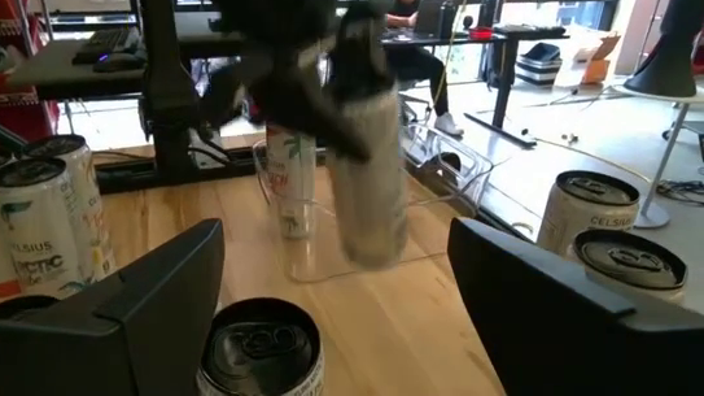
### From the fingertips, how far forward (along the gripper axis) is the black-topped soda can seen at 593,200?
approx. 17.7 cm

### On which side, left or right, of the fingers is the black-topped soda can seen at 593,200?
right

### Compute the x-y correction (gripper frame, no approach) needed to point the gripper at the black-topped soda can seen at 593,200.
right 19.8 cm, then down 7.6 cm

